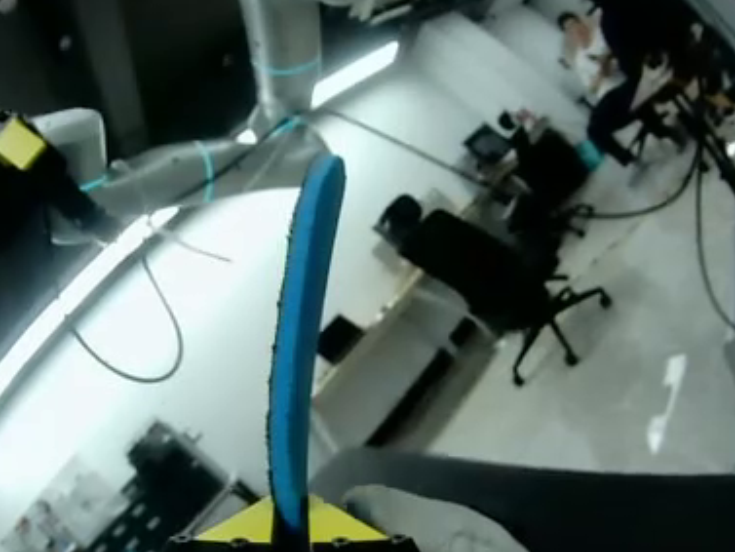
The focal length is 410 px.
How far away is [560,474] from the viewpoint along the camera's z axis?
22.2cm

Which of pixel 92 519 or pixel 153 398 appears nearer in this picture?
pixel 92 519

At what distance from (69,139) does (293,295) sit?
461mm

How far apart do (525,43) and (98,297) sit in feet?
18.464

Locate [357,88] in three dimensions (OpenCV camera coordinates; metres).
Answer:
(-0.033, -2.061, 4.210)

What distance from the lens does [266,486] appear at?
2643 mm

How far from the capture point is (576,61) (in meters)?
2.742

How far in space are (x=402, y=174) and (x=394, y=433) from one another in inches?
92.02

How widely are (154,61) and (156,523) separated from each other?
3.346 metres

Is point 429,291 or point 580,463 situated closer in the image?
point 580,463

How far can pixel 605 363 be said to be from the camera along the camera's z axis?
1.511 m

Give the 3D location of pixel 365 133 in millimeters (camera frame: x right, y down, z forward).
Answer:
(21, -1429, 3975)

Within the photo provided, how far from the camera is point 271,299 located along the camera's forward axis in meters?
3.147

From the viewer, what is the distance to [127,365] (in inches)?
105.66

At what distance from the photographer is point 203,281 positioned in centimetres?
307.9

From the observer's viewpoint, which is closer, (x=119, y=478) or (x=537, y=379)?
(x=537, y=379)

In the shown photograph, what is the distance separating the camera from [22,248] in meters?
2.364
